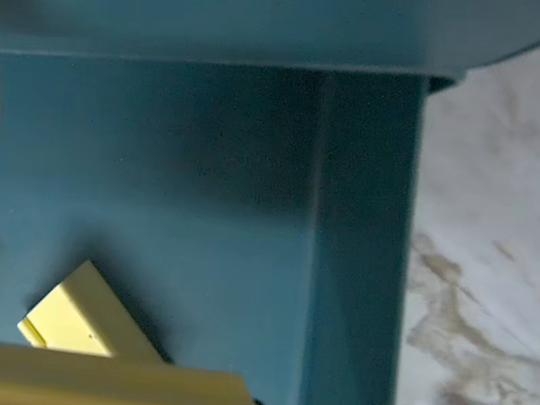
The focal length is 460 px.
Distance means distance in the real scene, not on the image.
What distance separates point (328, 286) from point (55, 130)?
0.353 ft

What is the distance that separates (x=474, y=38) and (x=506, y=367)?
14.0 cm

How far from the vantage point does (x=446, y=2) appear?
7.1 centimetres

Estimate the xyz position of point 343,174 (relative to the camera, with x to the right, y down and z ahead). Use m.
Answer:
(0.020, -0.009, 0.160)

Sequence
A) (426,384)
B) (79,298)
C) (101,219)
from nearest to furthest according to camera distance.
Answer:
(79,298) → (101,219) → (426,384)

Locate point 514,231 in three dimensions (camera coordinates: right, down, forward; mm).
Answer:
(77, 8, 195)

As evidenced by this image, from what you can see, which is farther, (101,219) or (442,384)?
(442,384)

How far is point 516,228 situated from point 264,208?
3.32 inches

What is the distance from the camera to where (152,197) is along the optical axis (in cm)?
16.6

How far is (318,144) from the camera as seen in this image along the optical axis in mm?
176

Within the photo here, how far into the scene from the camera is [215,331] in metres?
0.172

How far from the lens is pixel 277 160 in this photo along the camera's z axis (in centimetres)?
17.4

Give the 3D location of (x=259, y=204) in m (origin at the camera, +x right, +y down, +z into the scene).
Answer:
(-0.005, 0.001, 0.174)

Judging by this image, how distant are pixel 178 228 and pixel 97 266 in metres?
0.033

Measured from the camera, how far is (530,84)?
0.197 metres

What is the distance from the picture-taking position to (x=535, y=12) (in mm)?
75

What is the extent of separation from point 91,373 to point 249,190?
10.2 cm

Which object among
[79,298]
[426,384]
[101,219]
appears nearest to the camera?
[79,298]

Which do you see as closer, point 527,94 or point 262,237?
point 262,237

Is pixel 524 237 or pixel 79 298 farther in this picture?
pixel 524 237

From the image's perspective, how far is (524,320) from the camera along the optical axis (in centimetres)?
19.5

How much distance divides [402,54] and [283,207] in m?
0.090

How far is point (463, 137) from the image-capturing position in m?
0.193
